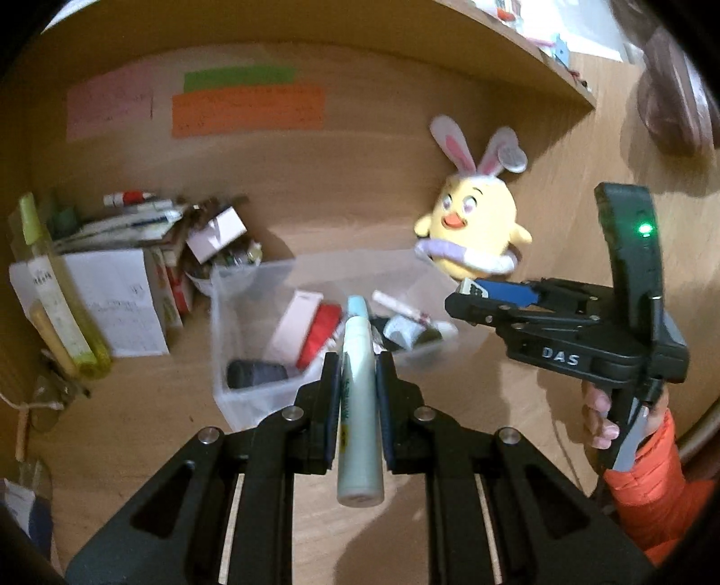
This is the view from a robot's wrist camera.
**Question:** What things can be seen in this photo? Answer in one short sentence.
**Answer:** A clear plastic bin of small items, a yellow plush toy, a bottle, papers, sticky notes, a pale tube and black grippers are in view.

**Question:** Given the spot at pixel column 245, row 495 and the spot at pixel column 352, row 213, return the one closer to the camera.
**Answer:** spot at pixel column 245, row 495

**Question:** Depth check: is the spot at pixel column 529, row 99 in front of the spot at pixel column 250, row 515 from the camera's point of view? (Y/N)
**Answer:** N

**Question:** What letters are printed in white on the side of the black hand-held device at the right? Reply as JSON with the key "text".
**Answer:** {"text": "DAS"}

**Question:** Looking at this photo, what's the depth of the pale tube near column 358, row 405? Use meters. Digits only.
**Answer:** 0.101

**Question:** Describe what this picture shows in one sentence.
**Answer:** A black gripper holds a pale tube in front of a clear bin on a cluttered wooden desk, while a person in an orange sleeve holds another gripper at the right.

**Question:** What's the straight distance from the spot at pixel column 222, row 119 over to the pale tube near column 358, row 405? Use meters. Digits only.
**Answer:** 0.364

